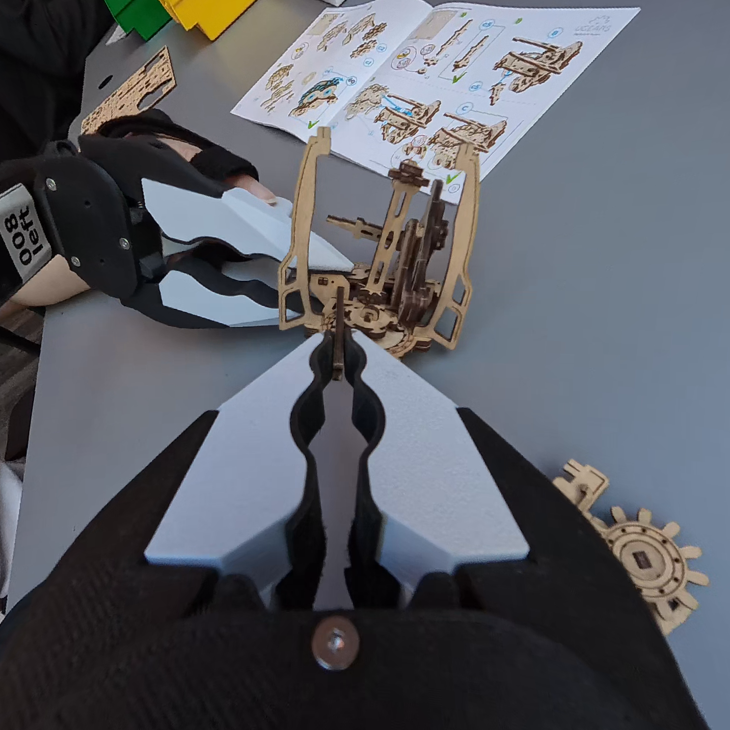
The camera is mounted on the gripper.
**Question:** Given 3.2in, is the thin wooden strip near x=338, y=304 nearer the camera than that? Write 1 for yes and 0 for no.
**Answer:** 0

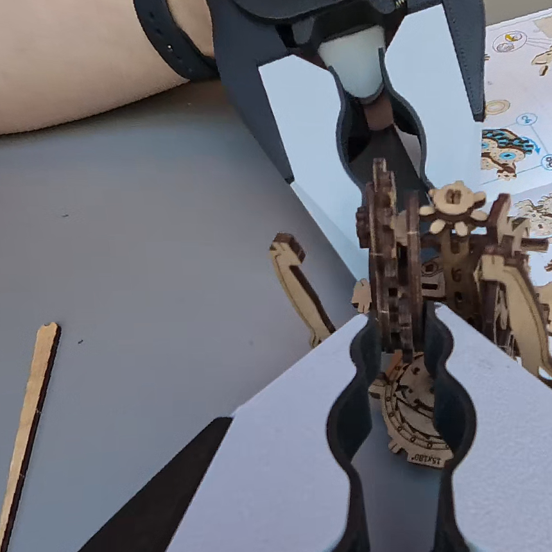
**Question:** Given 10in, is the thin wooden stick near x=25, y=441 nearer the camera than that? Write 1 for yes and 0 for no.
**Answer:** 1

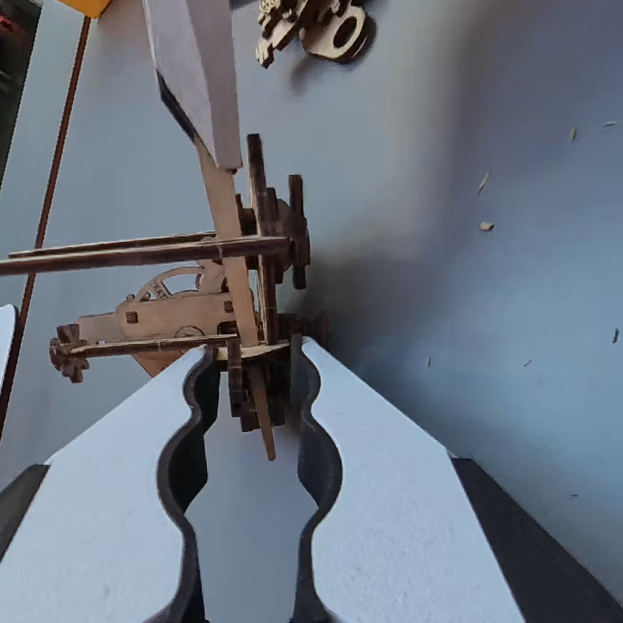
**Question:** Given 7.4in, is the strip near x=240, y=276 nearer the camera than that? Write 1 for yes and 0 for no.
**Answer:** 1

